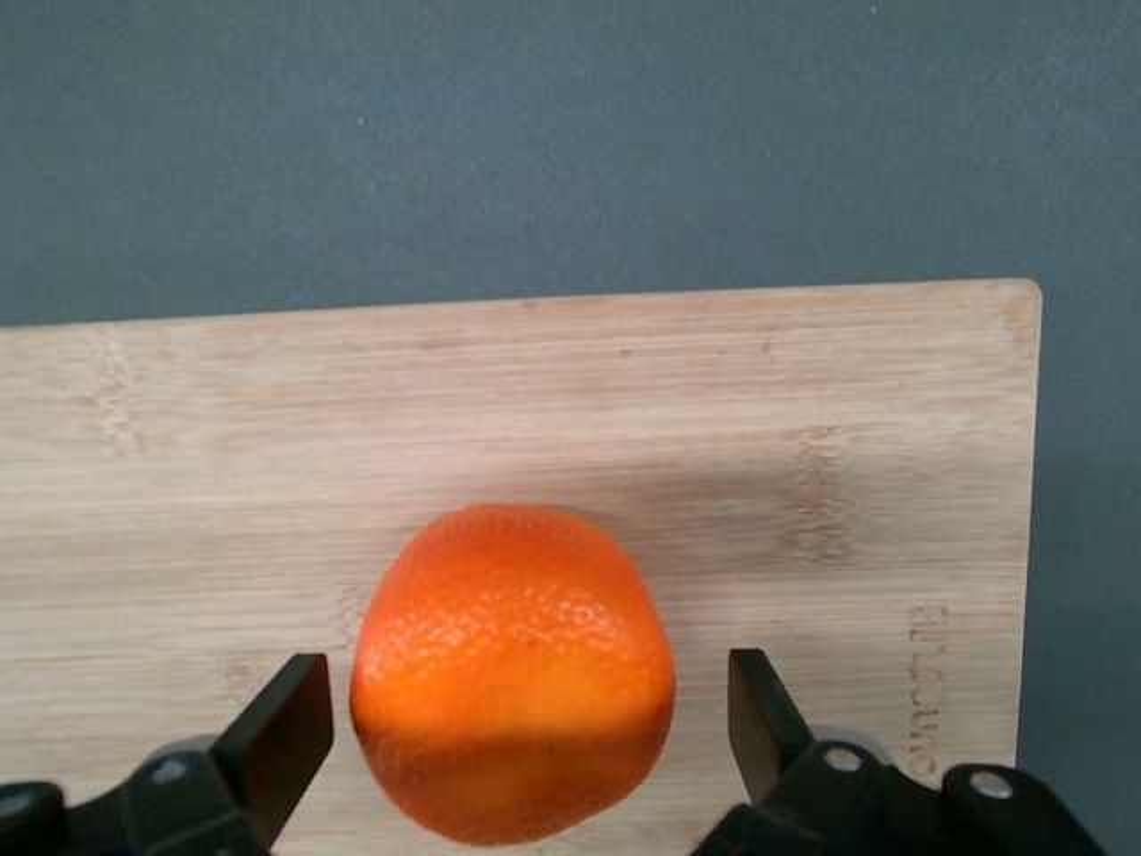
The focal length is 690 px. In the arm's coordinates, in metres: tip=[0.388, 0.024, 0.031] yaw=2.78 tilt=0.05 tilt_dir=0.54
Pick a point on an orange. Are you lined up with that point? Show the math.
Orange: pixel (512, 691)
Going straight down, the gripper lands at: (532, 696)
Error right in the image ~ 0.001 m
Error up in the image ~ 0.021 m
Image right, in the arm's axes = (cos(yaw), sin(yaw)) = (cos(2.78), sin(2.78)) = (-0.935, 0.354)
Image up, in the arm's axes = (-sin(yaw), cos(yaw)) = (-0.354, -0.935)
Move = error right * image right + error up * image up = 0.001 * (-0.935, 0.354) + 0.021 * (-0.354, -0.935) = (-0.008, -0.019) m
Goal = tip + move = (0.388, 0.024) + (-0.008, -0.019) = (0.380, 0.005) m
Length of the move = sqrt((-0.008)**2 + (-0.019)**2) = 0.021 m
Lined up (within 0.02 m)? 0.021 >= 0.02, so no
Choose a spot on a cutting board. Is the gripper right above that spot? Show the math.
Cutting board: pixel (806, 459)
Going straight down, the gripper lands at: (532, 696)
Error right in the image ~ 0.070 m
Error up in the image ~ 0.052 m
Image right, in the arm's axes = (cos(yaw), sin(yaw)) = (cos(2.78), sin(2.78)) = (-0.935, 0.354)
Image up, in the arm's axes = (-sin(yaw), cos(yaw)) = (-0.354, -0.935)
Move = error right * image right + error up * image up = 0.070 * (-0.935, 0.354) + 0.052 * (-0.354, -0.935) = (-0.084, -0.024) m
Goal = tip + move = (0.388, 0.024) + (-0.084, -0.024) = (0.304, 0.000) m
Length of the move = sqrt((-0.084)**2 + (-0.024)**2) = 0.087 m
Lined up (within 0.02 m)? 0.087 >= 0.02, so no
